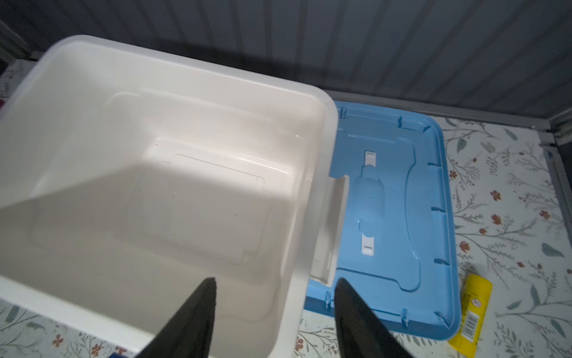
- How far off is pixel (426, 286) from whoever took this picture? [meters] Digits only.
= 0.292
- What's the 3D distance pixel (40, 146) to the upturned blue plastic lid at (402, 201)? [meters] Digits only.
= 0.493
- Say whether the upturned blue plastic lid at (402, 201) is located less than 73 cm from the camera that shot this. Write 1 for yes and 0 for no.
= 1
